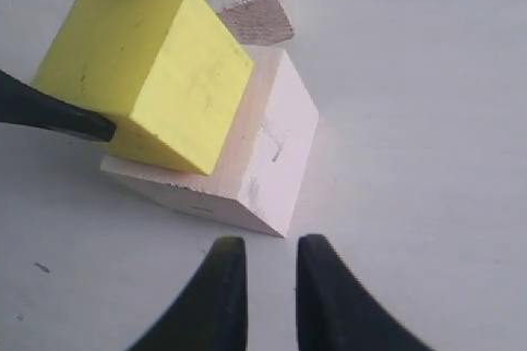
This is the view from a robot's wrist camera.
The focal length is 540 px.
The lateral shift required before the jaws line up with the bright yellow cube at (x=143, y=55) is 5 centimetres left.
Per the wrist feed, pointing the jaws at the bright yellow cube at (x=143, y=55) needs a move up.
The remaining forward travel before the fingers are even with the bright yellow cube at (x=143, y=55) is 10 centimetres.
